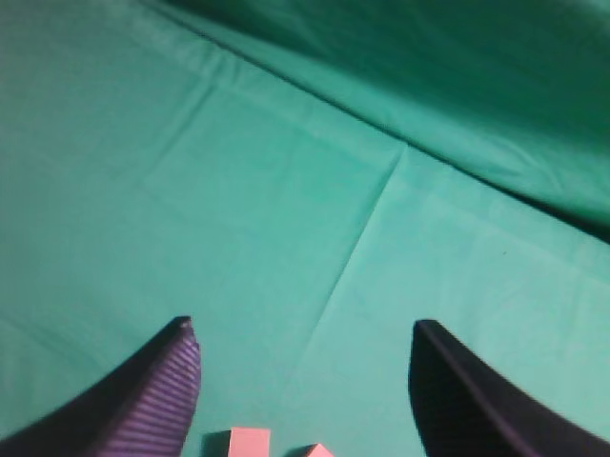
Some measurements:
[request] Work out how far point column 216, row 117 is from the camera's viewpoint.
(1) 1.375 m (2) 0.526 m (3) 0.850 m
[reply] (2)
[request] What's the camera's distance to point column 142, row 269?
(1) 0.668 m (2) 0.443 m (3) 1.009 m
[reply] (2)
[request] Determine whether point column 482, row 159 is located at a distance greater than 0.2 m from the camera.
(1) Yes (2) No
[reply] (1)
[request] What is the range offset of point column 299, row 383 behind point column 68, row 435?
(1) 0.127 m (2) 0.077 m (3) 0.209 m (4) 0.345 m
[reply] (4)
